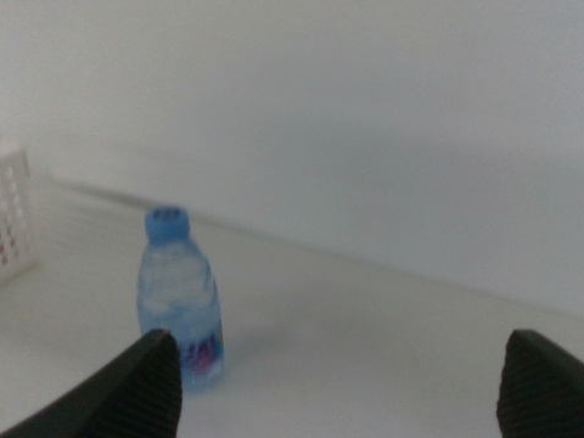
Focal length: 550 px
- camera range to the spot at <331, 102>: 591 mm
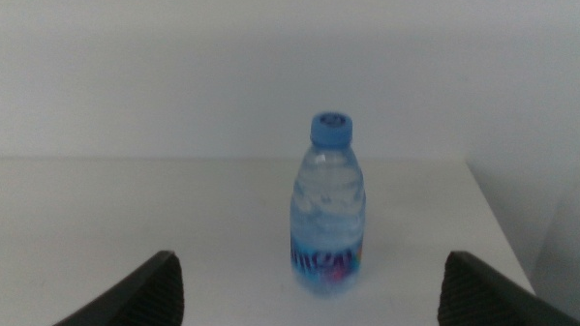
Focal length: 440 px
- camera range to the spot at <217, 115>: 578 mm
